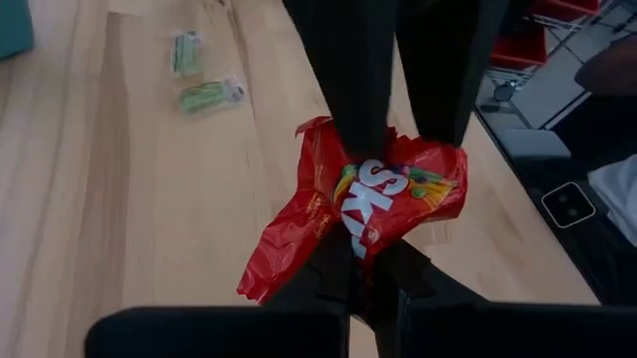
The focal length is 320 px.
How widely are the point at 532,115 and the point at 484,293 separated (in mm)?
2503

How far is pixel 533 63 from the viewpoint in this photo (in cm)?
196.3

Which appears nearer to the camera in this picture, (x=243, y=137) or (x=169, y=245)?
(x=169, y=245)

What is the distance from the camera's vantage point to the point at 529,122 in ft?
7.321

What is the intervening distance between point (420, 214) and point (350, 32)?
0.168 feet

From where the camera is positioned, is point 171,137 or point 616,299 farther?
point 616,299

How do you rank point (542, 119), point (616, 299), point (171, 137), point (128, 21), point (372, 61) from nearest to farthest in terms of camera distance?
point (372, 61), point (171, 137), point (128, 21), point (616, 299), point (542, 119)

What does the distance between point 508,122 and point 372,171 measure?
2454 millimetres

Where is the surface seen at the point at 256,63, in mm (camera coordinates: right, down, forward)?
(-77, -142, 385)

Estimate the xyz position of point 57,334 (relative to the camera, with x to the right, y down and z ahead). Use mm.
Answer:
(-155, 90, 188)

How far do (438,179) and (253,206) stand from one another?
20.6 centimetres

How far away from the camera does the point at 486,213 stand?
366mm

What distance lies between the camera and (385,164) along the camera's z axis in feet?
0.320

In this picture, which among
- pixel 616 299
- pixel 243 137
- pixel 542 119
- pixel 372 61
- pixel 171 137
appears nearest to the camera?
pixel 372 61

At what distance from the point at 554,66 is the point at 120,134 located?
3766 millimetres

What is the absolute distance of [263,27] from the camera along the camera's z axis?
430 millimetres

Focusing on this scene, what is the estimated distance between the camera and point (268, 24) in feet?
1.434

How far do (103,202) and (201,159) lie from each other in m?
0.082

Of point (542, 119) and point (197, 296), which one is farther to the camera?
point (542, 119)

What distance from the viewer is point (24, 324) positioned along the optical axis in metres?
0.186

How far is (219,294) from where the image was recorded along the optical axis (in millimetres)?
228

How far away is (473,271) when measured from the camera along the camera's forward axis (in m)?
0.313

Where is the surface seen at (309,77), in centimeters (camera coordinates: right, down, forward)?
(-1.5, -13.0, 40.1)
